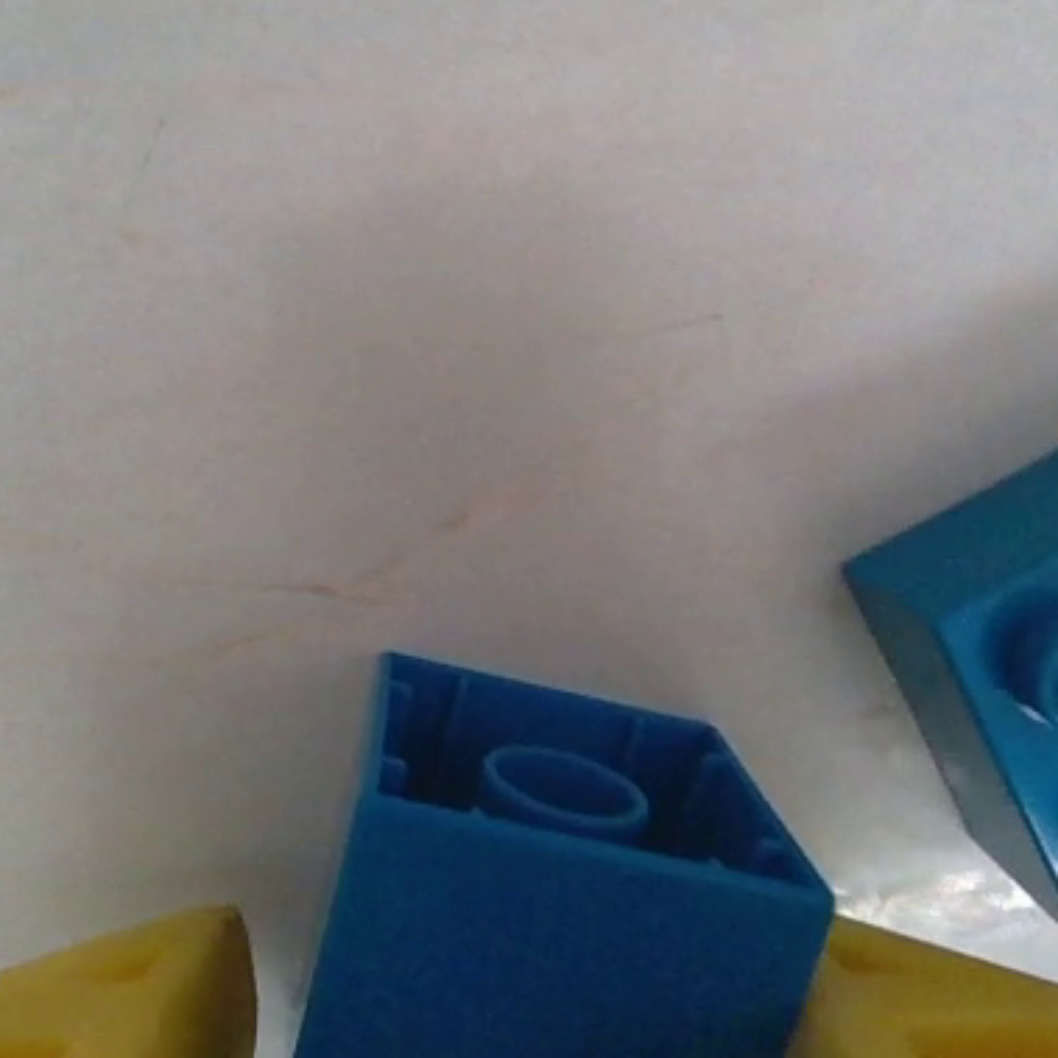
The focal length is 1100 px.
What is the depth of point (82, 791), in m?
0.10
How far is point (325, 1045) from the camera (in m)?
0.07
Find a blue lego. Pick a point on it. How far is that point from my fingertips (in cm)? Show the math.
Where the fingertips would meet: at (491, 962), depth ≈ 9.4 cm
Blue lego: at (573, 939), depth ≈ 6.8 cm
Forward = object depth - fingertip depth = 6.8 - 9.4 = -2.6 cm
Right of the fingertips ≈ 0.5 cm
Down from the fingertips ≈ -1.1 cm
Straight-line distance = √(forward² + right² + down²) = √((-2.6)² + 0.5² + (-1.1)²) = 2.9 cm
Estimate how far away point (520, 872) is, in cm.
6.7
